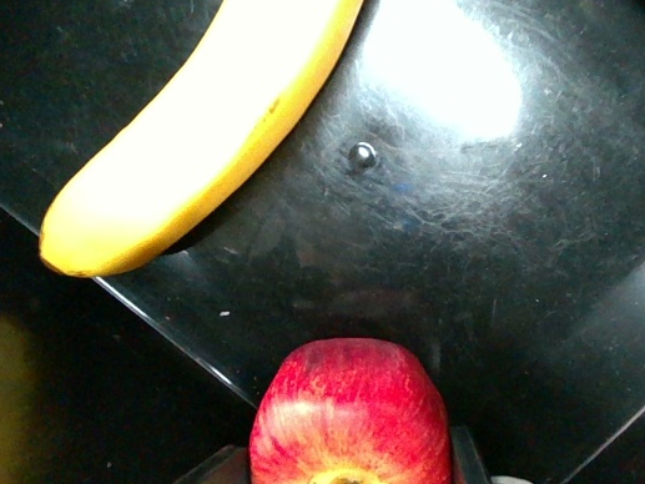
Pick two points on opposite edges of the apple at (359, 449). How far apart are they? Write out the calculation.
Physical size ≈ 6.0 cm
Edge pixels: (248, 449), (451, 449)
Apparent size = 451 − 248 = 203 px
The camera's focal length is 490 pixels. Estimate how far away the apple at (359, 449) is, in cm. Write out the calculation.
Distance from the camera = focal length × physical size ÷ apparent size = 490 × 6.0 ÷ 203 = 14.5 cm
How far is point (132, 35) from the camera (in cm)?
17.8
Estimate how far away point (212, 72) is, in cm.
14.2
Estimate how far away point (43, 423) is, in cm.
13.8
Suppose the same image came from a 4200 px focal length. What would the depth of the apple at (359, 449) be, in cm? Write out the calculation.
Distance from the camera = focal length × physical size ÷ apparent size = 4200 × 6.0 ÷ 203 = 124.1 cm
